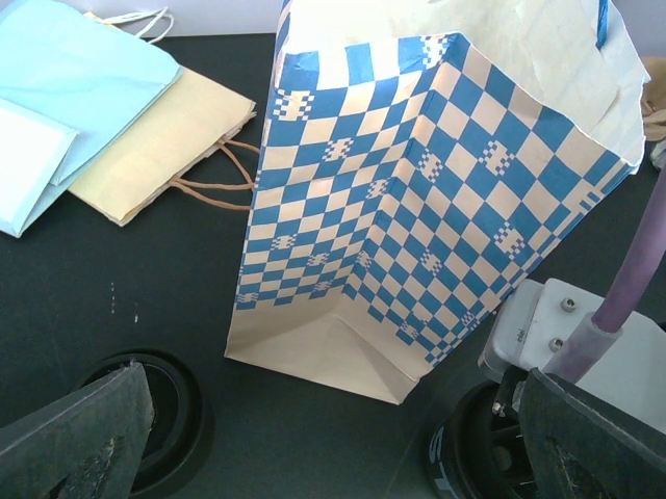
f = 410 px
Does point <587, 350> appear closer to the camera than point <315, 209> in this picture? (yes/no) yes
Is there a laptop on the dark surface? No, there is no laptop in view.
Compute the depth of the blue-checked bag near <437, 199> in camera coordinates. (Unit: inches) 7.2 inches
Let me know the depth of point <14, 55>. (Unit: inches) 17.5 inches
How much farther into the scene does point <457, 325> lie than point <539, 453> (inches)? 5.1 inches
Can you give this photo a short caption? Checked paper bag between gripper fingers
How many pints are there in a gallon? There are eight pints in a gallon.
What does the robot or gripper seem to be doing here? Possibly reaching to handle a paper bag
